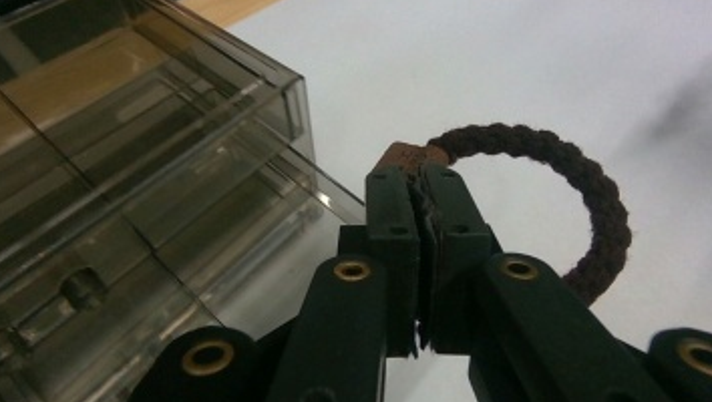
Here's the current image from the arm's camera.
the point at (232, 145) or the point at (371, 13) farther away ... the point at (371, 13)
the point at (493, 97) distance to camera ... 312 mm
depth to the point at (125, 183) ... 143 mm
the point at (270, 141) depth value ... 183 mm
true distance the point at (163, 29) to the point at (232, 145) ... 91 mm
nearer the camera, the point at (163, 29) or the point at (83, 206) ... the point at (83, 206)
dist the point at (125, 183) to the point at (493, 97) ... 253 mm
